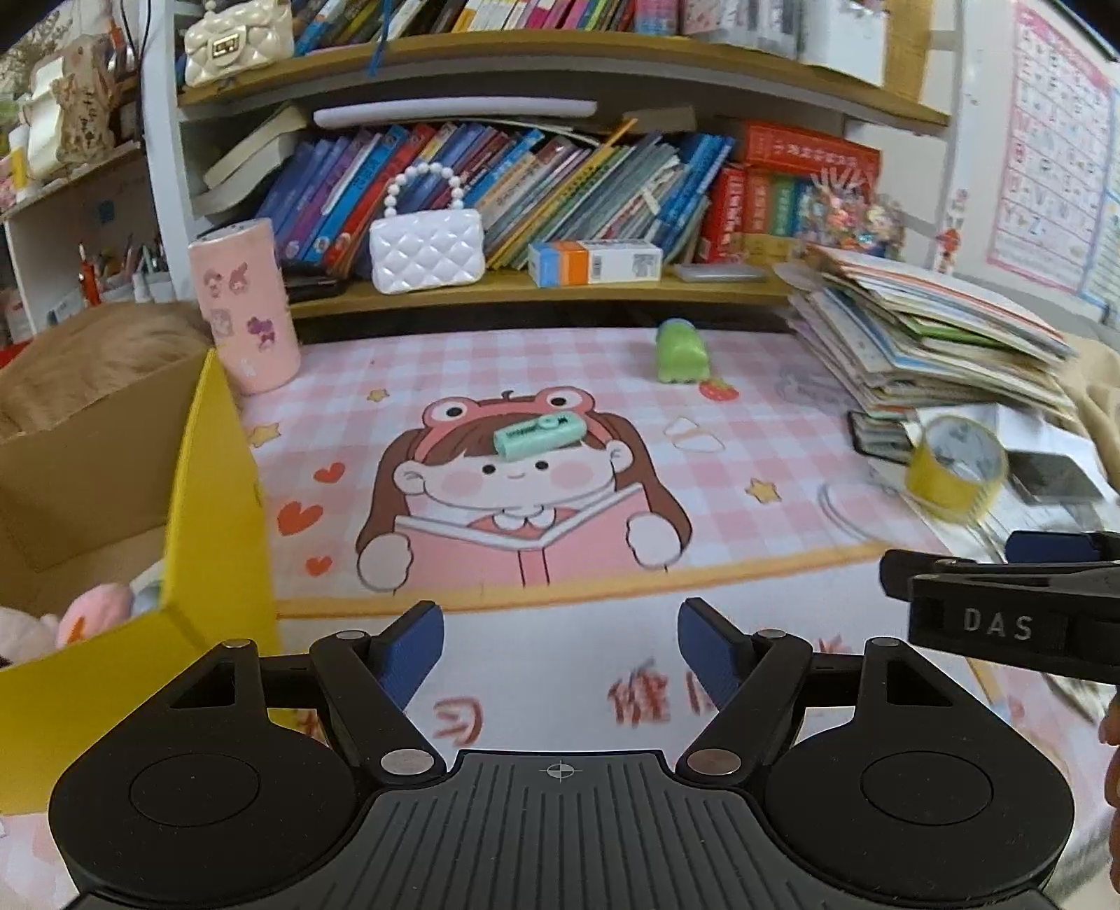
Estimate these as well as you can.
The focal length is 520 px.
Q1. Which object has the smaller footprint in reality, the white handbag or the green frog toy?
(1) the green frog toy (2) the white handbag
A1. 1

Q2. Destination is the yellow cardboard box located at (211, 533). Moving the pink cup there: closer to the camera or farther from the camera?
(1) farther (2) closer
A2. 2

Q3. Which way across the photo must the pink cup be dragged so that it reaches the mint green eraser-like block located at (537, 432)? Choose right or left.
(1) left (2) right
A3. 2

